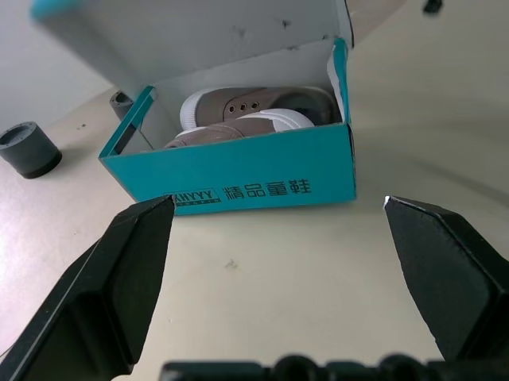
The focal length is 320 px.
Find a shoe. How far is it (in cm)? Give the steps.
Position in the image: (273, 121)
Edge pixels: (176, 136), (304, 115)
Size in pixels = √((304 − 176)² + (136 − 115)²) = 130 px
Real size ≈ 12.2 cm
Distance from the camera = focal length × real size / size in pixels = 320 × 12.2 / 130 = 30.0 cm
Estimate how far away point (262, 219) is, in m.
0.30
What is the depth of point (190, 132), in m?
0.30
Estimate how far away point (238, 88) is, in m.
0.33
